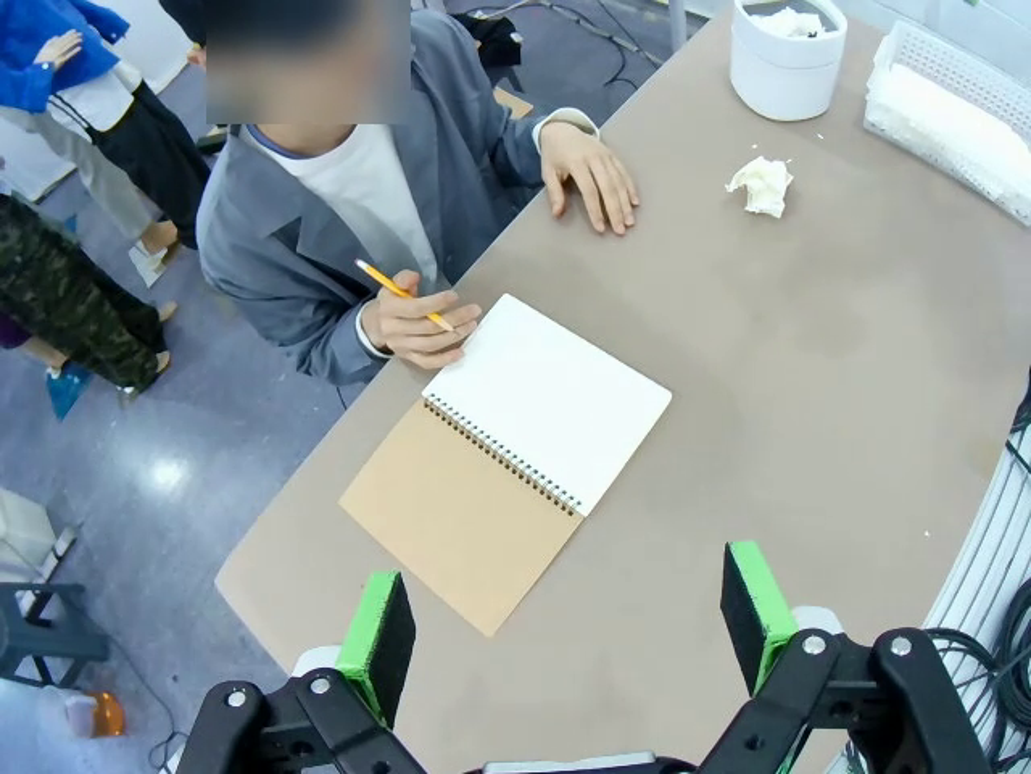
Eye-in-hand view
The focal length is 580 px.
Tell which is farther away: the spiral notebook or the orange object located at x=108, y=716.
the orange object
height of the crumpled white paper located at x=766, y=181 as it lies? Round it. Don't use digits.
two centimetres
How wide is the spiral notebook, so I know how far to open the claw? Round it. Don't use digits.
twenty-eight centimetres
